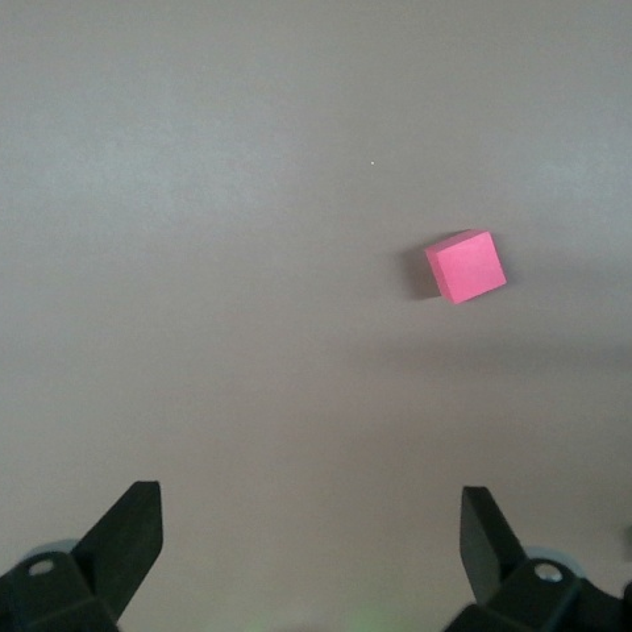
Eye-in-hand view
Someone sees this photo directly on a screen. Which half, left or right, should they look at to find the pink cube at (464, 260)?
right
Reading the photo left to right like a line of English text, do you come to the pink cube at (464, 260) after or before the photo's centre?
after
